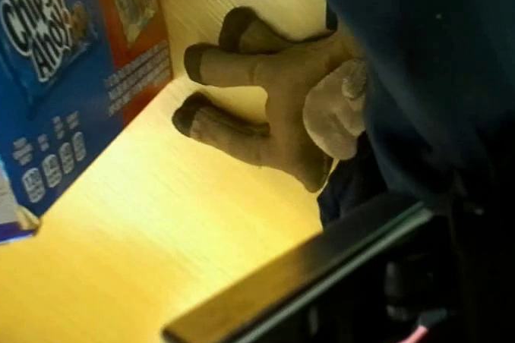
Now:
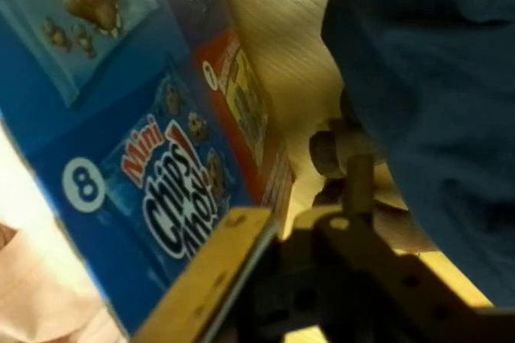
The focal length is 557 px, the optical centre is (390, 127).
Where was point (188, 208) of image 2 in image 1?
[42, 28]
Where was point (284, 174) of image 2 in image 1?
[160, 66]
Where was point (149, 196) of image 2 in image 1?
[7, 1]
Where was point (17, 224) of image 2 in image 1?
out of view
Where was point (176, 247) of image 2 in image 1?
[23, 47]
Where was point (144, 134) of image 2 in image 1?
out of view
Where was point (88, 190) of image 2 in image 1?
out of view
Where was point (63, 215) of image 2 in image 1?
out of view
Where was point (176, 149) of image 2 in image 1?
out of view
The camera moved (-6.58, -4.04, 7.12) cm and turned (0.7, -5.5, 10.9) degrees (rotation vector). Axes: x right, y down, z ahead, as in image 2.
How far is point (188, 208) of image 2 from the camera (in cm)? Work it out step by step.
Same point in image 1: (42, 28)
Lens distortion: small
Corrected for the turn = (42, 28) rotated by (-0.7, 5.5, -10.9) degrees = (102, 99)
Disparity in y = 99 - 208 = -109 px
Pixels from centre = 99 - 127 = -28 px
Depth = (focal length * move down - pixels from centre * move ahead) / disparity = (557 * (-4.04) - (-28) * 7.12) / (-109) = (-2250.28 - (-199.36)) / (-109) = -2050.92 / (-109) = 18.8 cm
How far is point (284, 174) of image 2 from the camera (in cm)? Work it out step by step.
Same point in image 1: (160, 66)
Lens distortion: small
Corrected for the turn = (160, 66) rotated by (-0.7, 5.5, -10.9) degrees = (214, 113)
Disparity in x = 214 - 284 = -70 px
Pixels from centre = 214 - 390 = -176 px
Depth = (focal length * move right - pixels from centre * move ahead) / disparity = (557 * (-6.58) - (-176) * 7.12) / (-70) = (-3665.06 - (-1253.12)) / (-70) = -2411.94 / (-70) = 34.5 cm
